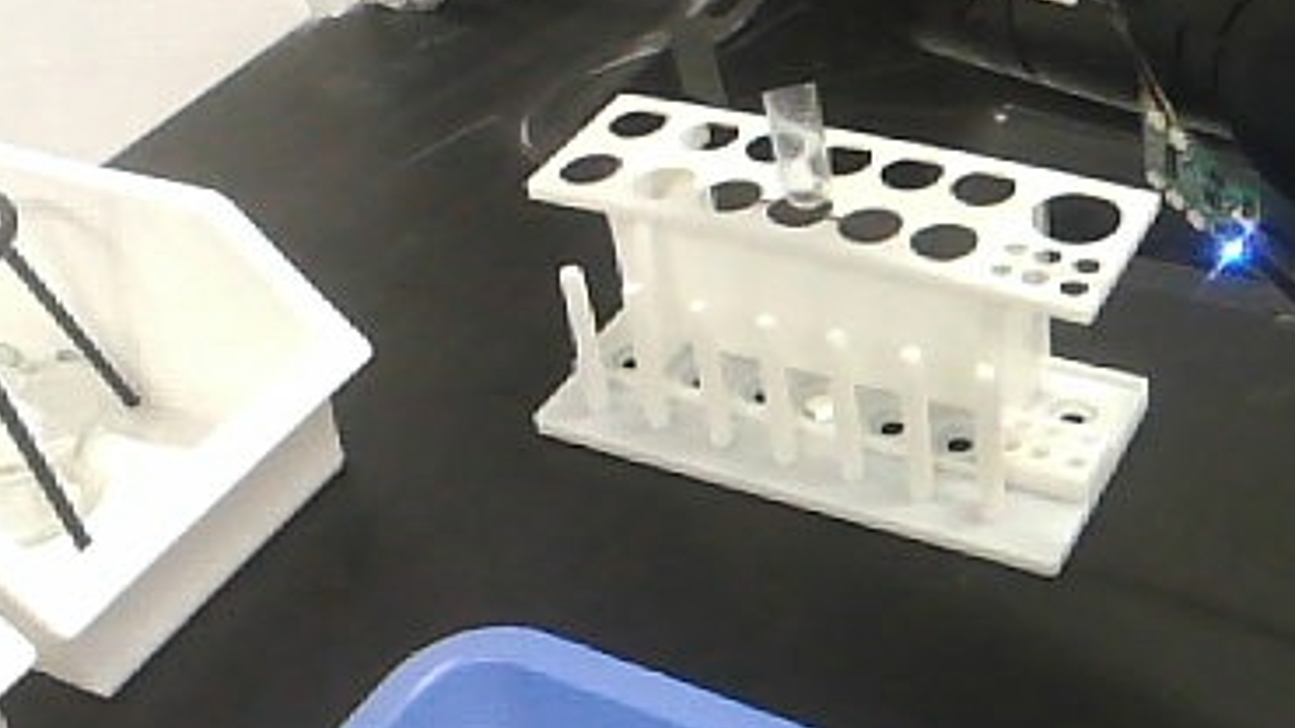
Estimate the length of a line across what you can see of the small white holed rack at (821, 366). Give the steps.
True size ≈ 13.6 cm
Edge pixels: (791, 503), (872, 137)
Size in pixels = √((872 - 791)² + (503 - 137)²) = 375 px
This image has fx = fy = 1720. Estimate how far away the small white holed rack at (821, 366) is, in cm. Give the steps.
Distance from the camera = focal length · true size / size in pixels = 1720 · 13.6 / 375 = 62.4 cm
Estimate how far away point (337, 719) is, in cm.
56.9
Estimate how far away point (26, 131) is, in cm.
82.3
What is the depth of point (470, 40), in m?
0.909
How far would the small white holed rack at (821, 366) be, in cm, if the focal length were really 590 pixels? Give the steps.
Distance from the camera = focal length · true size / size in pixels = 590 · 13.6 / 375 = 21.4 cm
